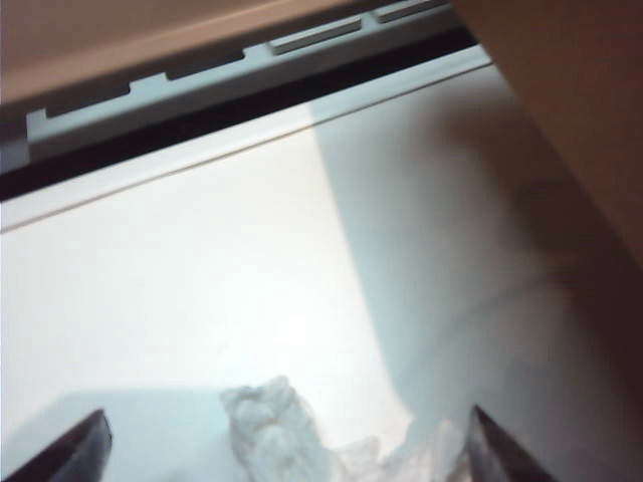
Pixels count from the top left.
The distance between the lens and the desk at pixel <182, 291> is 0.154 m.
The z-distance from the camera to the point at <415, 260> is 0.156 m.
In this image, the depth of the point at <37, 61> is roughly 0.220 m.
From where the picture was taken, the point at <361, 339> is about 0.141 m away.
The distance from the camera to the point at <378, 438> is 0.126 m.
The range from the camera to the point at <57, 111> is 0.206 m.
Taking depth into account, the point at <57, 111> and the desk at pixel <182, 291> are 0.117 m apart.
